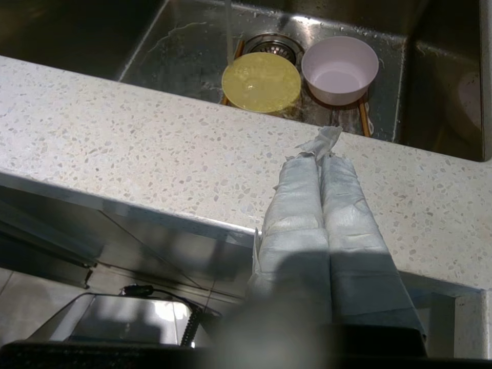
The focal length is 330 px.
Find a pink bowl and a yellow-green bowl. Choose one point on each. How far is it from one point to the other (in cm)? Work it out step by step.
Pink bowl: at (339, 69), depth ≈ 55.0 cm
Yellow-green bowl: at (260, 82), depth ≈ 50.5 cm
Difference in the image plane ≈ 13.4 cm
Depth difference = 55.0 − 50.5 = 4.5 cm
Straight-line distance = √(difference in the image plane² + depth difference²) = √(13.4² + 4.5²) = 14.1 cm
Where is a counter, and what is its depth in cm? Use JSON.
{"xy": [108, 132], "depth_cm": 25.5}
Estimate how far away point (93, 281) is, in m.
1.01
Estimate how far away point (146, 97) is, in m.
0.27
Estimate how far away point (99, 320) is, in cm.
75.7
